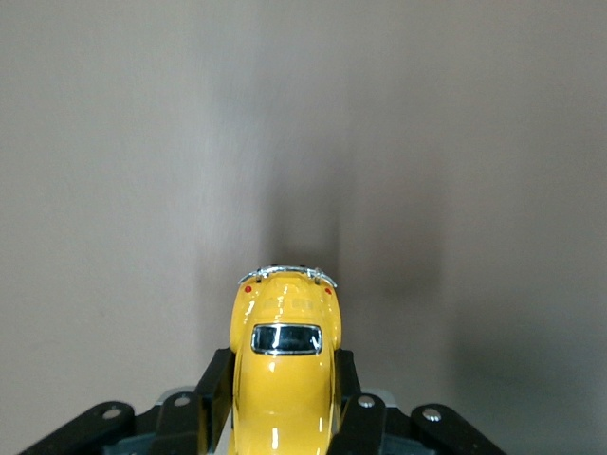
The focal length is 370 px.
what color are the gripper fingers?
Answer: Black
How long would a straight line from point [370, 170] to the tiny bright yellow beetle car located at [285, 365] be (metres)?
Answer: Around 0.109 m
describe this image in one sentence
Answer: A toy car is held between two black gripper jaws in front of a plain, blurry grey surface with soft shadows on it.
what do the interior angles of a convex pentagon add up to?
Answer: They add up to 540 degrees.
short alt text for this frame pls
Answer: A robot gripper holding a small toy car against a plain grey background.
